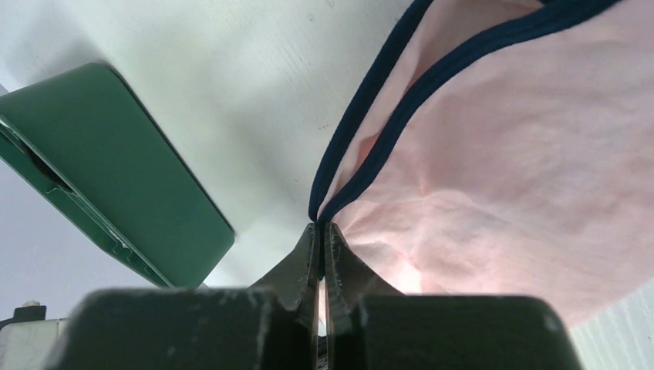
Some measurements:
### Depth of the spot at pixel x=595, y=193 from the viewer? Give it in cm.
12.1cm.

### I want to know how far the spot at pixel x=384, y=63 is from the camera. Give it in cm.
13.4cm.

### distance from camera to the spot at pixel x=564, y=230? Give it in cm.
13.6cm.

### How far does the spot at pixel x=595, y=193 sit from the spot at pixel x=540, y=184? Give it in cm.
1.8cm.

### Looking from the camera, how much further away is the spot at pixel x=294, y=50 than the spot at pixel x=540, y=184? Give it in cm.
2.7cm.

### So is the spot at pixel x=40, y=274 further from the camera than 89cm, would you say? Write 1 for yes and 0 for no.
0

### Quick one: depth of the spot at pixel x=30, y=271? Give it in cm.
58.7cm.

